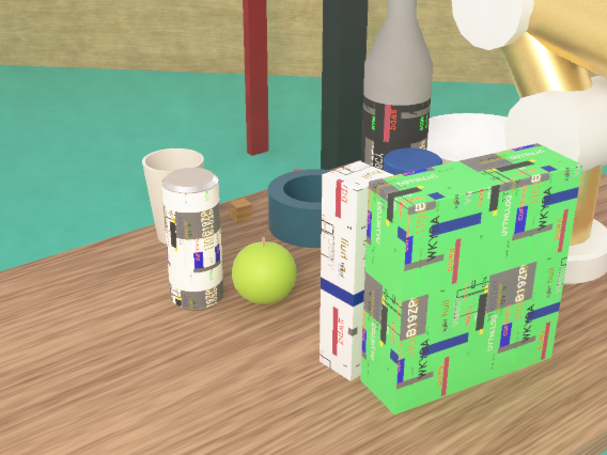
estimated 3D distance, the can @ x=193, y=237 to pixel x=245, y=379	6 inches
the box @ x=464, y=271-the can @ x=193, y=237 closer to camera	the box
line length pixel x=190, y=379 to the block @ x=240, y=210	12 inches
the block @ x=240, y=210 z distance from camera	41 inches
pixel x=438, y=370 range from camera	29 inches
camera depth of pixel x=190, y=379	30 inches
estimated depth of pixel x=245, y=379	30 inches
